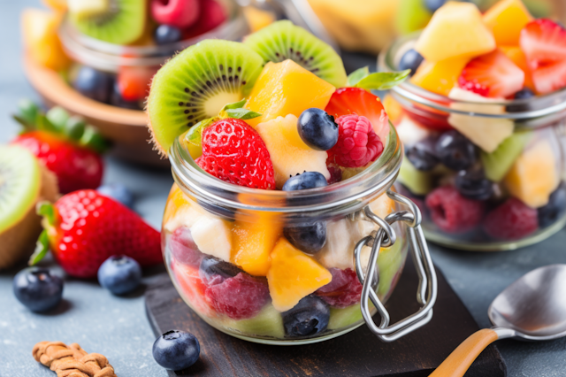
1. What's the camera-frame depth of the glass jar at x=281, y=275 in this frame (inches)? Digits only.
11.7
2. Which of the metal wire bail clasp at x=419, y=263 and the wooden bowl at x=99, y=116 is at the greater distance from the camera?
wooden bowl
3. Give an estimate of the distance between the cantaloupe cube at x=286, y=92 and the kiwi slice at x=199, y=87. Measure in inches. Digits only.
1.4
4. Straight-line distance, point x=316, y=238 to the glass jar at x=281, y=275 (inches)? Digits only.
0.7
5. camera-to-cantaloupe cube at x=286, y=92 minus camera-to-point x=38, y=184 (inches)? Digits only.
-3.4
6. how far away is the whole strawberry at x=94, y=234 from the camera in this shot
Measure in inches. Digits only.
14.9
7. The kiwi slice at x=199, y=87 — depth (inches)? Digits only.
12.8
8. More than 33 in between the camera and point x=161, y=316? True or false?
false
